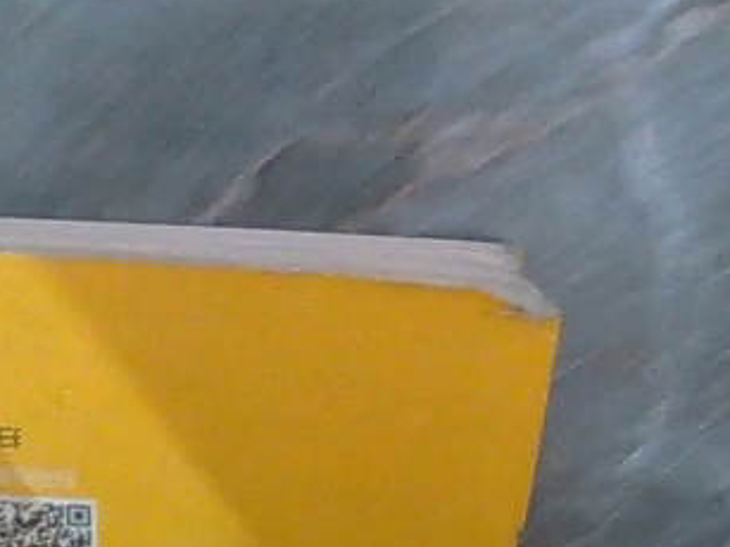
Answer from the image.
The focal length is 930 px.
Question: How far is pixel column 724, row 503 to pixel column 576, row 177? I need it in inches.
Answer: My estimate is 1.6 inches.

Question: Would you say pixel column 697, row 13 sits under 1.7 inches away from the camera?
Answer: No.

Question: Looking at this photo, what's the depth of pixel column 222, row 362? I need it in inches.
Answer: Around 3.2 inches.

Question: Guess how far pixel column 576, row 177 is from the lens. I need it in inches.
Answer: The depth is 3.7 inches.

